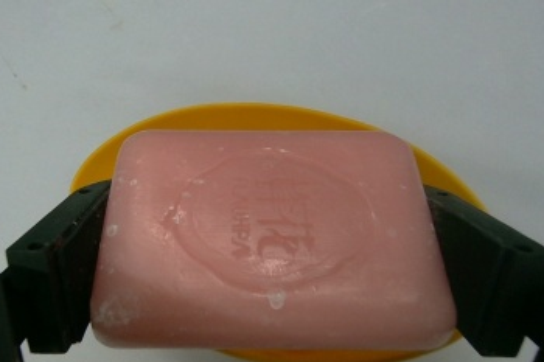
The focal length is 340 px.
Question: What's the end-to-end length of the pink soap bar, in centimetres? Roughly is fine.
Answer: That's around 8 cm.

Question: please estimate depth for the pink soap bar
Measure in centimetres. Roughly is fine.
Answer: It's roughly 7 cm from the lens.

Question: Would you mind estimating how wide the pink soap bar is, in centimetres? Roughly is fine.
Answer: I'd say 5 cm.

